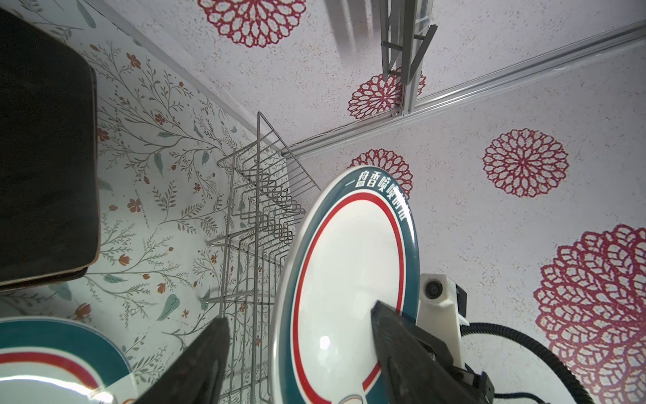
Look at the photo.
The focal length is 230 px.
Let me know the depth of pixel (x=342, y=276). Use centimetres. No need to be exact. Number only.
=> 16
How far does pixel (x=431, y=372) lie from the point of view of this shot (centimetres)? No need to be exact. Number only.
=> 6
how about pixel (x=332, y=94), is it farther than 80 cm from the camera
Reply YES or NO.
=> NO
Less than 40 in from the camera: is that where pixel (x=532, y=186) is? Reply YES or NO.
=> YES
